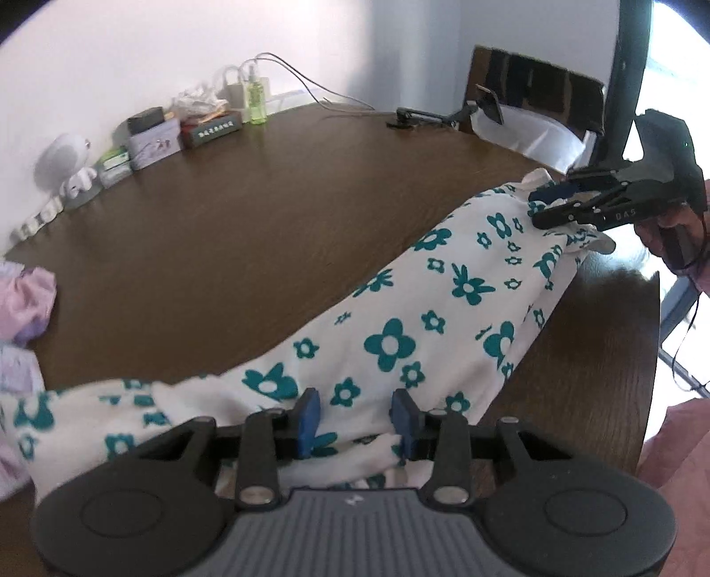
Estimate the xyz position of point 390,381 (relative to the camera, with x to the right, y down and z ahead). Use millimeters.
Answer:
(18, 30, 162)

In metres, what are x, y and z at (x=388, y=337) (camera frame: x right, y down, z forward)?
(0.018, 0.009, 0.174)

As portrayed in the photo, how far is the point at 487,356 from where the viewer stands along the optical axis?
165 millimetres

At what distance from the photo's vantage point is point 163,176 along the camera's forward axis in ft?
1.336

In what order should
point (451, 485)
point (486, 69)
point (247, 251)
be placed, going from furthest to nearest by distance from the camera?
1. point (486, 69)
2. point (247, 251)
3. point (451, 485)

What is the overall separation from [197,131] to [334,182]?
1.111 feet

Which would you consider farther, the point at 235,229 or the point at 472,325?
the point at 235,229

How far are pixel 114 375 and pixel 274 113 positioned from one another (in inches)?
24.58

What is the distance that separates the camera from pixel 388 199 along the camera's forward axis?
0.321m

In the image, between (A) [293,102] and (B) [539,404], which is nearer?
(B) [539,404]

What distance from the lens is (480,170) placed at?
38.3 cm

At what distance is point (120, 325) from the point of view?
0.217m

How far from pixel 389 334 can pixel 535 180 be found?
0.277 meters

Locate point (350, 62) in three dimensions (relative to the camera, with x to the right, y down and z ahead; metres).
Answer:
(-0.012, -0.698, 0.689)

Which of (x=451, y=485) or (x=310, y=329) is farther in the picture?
(x=310, y=329)

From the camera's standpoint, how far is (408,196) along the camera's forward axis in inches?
12.82

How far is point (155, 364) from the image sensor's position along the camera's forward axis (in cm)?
19.4

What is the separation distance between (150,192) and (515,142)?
0.777 m

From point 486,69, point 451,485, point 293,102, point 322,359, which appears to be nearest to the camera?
point 451,485

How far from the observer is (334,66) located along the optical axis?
26.41 inches

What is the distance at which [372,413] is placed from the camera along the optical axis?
15.4 centimetres

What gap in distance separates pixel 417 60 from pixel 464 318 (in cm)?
109.0

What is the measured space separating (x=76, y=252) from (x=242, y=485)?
41.6 centimetres
